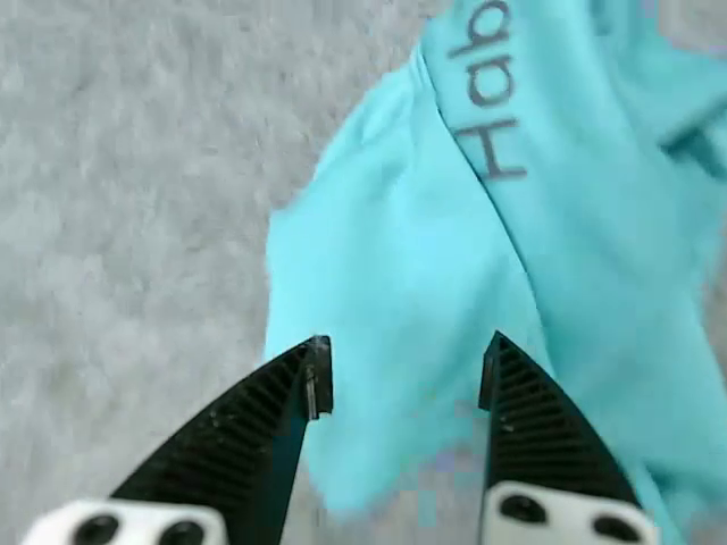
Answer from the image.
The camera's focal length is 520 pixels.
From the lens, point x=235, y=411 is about 102mm away.
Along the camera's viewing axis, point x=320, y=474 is 196mm out.
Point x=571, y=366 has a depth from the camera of 175mm.
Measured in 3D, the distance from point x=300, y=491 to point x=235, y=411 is 113mm.
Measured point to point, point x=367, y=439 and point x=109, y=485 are 111mm apart.
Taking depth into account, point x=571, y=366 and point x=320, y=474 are 99mm apart.
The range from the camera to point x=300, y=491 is 200mm.
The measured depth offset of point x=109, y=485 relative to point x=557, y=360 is 37mm.
